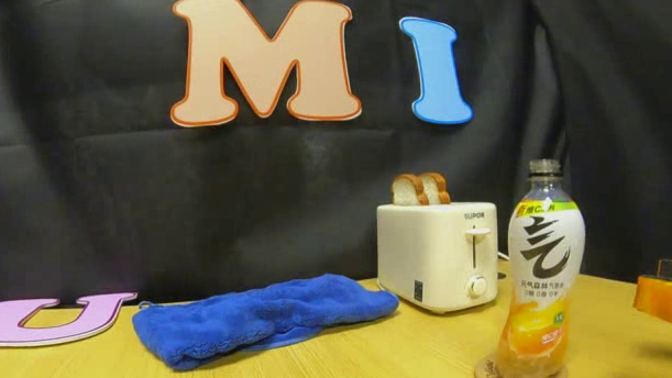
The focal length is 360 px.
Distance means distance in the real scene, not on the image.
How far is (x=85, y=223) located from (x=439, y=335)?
58.3 centimetres

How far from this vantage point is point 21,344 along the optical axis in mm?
262

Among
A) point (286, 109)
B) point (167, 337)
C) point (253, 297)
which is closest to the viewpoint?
point (167, 337)

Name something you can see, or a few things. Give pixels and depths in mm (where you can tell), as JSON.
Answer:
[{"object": "water bottle", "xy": [541, 281]}, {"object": "blue cloth", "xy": [263, 314], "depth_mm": 375}, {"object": "white toaster", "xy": [440, 256], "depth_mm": 418}]

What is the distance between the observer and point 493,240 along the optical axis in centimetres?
42.4

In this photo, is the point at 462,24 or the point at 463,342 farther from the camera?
the point at 462,24

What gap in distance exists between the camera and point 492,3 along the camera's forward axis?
0.781 metres

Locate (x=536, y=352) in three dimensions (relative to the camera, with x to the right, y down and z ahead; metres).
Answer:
(0.156, 0.132, 0.208)

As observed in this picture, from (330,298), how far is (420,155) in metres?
0.403

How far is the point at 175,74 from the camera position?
0.552 metres

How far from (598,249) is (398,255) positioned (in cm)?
55.4

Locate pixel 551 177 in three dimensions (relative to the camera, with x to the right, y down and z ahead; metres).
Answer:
(0.161, -0.015, 0.229)

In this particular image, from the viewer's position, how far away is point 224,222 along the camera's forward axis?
58.9 centimetres

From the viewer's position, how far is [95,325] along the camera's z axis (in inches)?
14.77

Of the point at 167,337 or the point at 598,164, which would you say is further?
the point at 598,164

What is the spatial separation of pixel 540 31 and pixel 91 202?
113.9cm

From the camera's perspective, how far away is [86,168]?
0.493 meters

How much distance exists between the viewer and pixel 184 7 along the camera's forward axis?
0.556m
